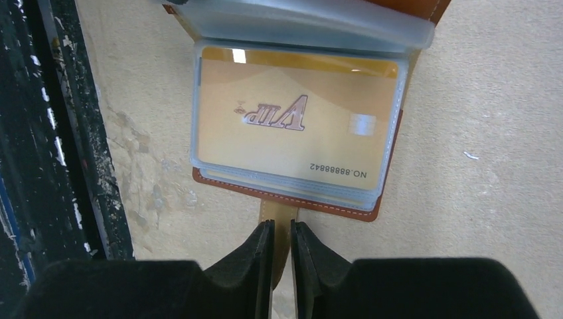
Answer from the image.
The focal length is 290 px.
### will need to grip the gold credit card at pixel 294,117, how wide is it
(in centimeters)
5.5 cm.

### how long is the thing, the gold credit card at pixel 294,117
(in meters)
0.090 m.

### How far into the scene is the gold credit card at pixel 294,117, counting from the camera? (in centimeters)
12.9 cm.

